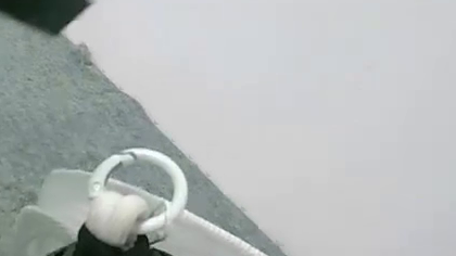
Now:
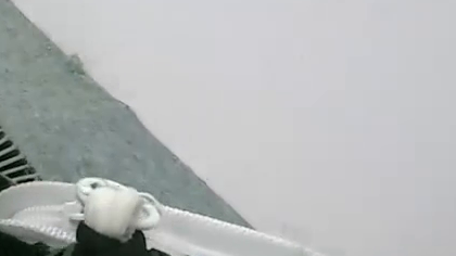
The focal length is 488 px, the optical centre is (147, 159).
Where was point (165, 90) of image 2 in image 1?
[175, 85]
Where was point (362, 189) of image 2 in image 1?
[381, 195]
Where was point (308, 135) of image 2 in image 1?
[326, 136]
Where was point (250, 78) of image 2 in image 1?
[266, 75]
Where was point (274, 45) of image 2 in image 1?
[293, 40]
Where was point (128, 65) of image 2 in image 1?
[138, 57]
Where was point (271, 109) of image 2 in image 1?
[288, 107]
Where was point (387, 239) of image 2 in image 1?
[405, 249]
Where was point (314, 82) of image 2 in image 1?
[334, 81]
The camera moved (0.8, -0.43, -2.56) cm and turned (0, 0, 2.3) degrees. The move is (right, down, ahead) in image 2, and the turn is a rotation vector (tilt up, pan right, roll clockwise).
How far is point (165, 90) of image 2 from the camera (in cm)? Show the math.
In image 1: (175, 85)
Lens distortion: small
Corrected for the turn = (175, 85) rotated by (0, 0, -2.3) degrees = (172, 84)
Shift in x = 172 - 165 = 7 px, too small to triangulate
Depth ≈ 59.0 cm
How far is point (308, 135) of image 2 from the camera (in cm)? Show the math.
In image 1: (326, 136)
Lens distortion: small
Corrected for the turn = (326, 136) rotated by (0, 0, -2.3) degrees = (325, 129)
Shift in x = 325 - 308 = 17 px
Pixels from centre = 325 - 147 = 178 px
Depth = (focal length × move right - pixels from centre × move ahead) / shift = (488 × 0.8 - 178 × (-2.56)) / 17 = (390.4 - (-455.68)) / 17 = 846.08 / 17 = 49.8 cm
